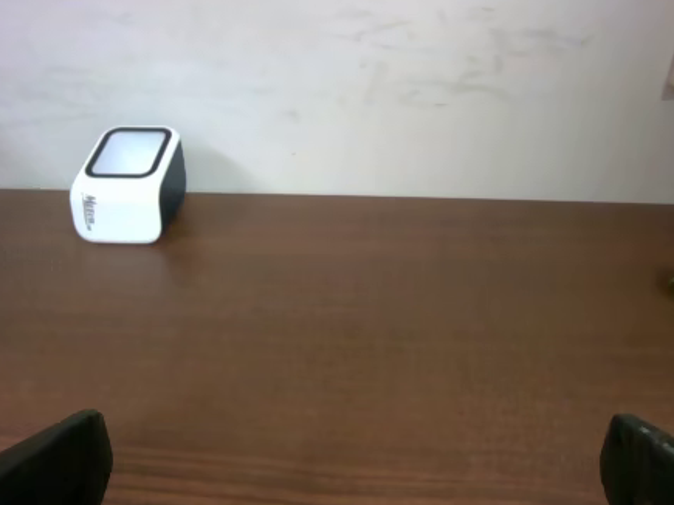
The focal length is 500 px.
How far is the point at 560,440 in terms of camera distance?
30.0 cm

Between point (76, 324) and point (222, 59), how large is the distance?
327 millimetres

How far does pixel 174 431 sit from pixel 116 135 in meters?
0.373

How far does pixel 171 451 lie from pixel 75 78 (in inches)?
18.75

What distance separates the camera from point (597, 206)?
0.607m

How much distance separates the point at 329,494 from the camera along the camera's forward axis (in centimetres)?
27.1

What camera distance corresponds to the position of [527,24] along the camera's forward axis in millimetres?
526

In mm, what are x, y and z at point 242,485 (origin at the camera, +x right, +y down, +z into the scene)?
(-52, 128, 276)

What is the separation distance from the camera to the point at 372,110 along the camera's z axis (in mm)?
582

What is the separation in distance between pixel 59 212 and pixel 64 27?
8.12 inches

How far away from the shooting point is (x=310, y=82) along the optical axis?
1.876ft

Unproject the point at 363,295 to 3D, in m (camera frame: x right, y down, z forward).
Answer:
(0.024, 0.037, 0.441)

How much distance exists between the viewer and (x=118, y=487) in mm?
277

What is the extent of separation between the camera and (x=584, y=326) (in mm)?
399

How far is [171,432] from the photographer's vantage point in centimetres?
30.8

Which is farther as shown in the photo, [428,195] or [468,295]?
[428,195]

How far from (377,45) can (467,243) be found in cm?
23.8

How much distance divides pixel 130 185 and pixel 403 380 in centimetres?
33.0

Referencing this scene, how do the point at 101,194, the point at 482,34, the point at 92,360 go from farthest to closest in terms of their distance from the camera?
the point at 482,34
the point at 101,194
the point at 92,360

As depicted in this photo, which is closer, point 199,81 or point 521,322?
point 521,322

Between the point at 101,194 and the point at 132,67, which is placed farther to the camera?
the point at 132,67

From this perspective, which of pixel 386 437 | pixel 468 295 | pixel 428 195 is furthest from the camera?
pixel 428 195

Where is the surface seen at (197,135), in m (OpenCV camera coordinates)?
(-0.167, -0.141, 0.611)
